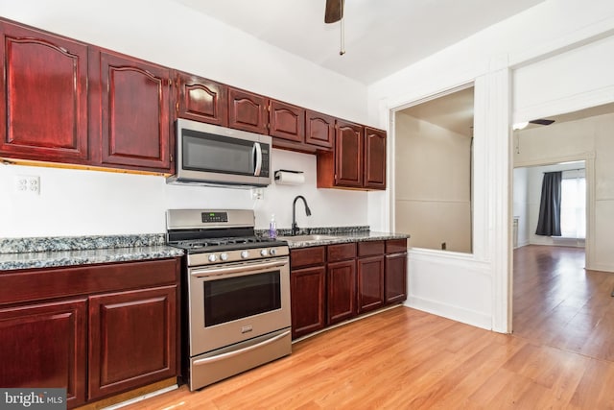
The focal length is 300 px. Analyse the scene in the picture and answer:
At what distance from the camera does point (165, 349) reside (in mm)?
1865

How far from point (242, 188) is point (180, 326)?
1.32 meters

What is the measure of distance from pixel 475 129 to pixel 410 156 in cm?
155

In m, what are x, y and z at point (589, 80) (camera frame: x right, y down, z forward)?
(2.25, -0.99, 2.41)

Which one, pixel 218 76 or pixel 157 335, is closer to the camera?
pixel 157 335

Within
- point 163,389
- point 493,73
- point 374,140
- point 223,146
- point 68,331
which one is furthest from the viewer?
point 374,140

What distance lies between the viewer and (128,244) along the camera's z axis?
222 centimetres

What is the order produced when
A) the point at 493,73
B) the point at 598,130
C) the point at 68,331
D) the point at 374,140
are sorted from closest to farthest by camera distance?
1. the point at 68,331
2. the point at 493,73
3. the point at 374,140
4. the point at 598,130

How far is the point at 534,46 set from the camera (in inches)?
102

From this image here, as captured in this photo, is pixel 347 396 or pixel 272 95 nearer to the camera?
pixel 347 396

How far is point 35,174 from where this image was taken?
6.40 feet

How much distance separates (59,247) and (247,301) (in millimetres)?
1284

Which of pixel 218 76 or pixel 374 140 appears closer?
pixel 218 76

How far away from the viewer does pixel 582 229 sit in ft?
28.5

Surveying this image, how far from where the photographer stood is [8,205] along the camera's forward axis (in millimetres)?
1867

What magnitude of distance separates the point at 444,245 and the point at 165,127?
4.63 m

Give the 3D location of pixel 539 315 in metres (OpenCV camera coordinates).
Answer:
(2.49, 1.18, 3.23)

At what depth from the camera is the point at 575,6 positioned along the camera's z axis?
7.82 feet

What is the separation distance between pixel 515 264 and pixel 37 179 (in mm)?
7682

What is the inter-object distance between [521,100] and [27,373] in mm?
4020

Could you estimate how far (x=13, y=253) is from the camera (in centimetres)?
180

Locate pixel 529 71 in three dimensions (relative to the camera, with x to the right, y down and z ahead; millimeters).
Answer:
(2012, -1208, 2732)

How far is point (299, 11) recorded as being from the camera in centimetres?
262
